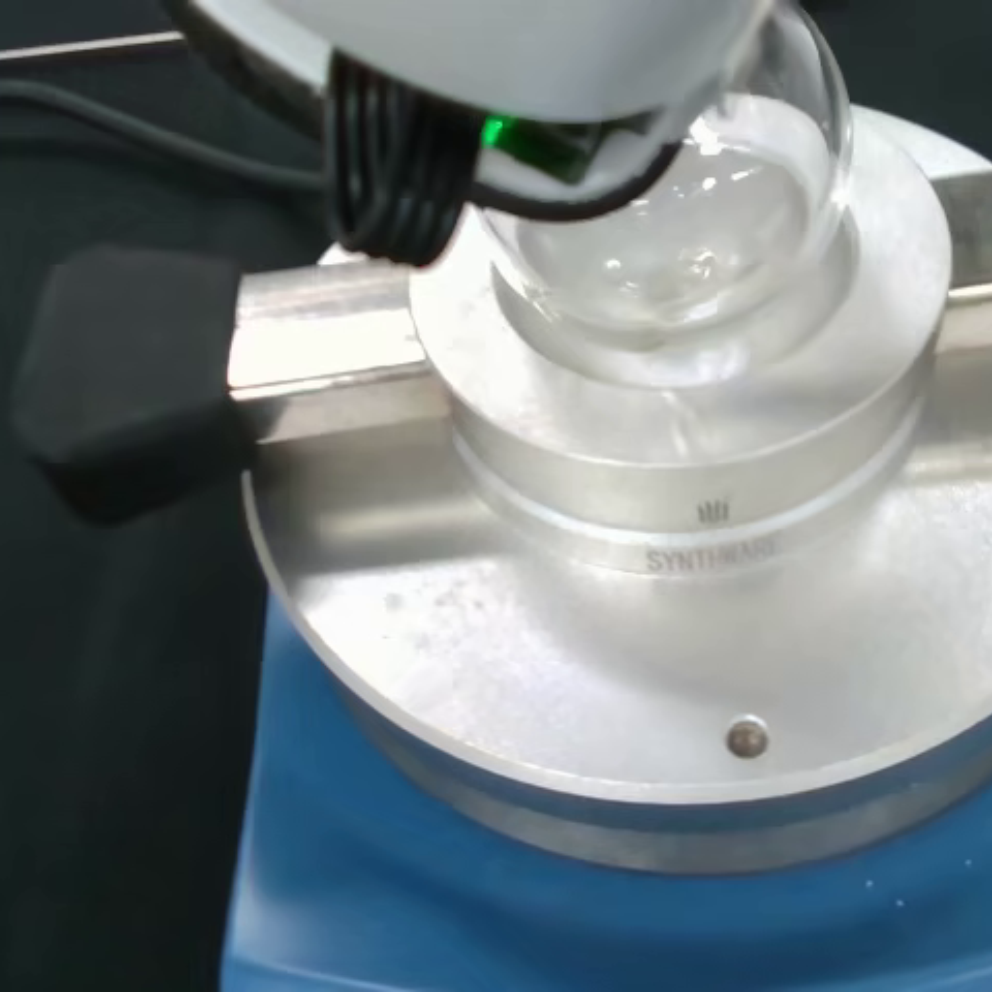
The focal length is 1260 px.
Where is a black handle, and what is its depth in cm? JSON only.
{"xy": [127, 418], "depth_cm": 18.0}
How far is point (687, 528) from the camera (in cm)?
17.6
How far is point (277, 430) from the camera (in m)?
0.19
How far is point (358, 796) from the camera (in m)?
0.20
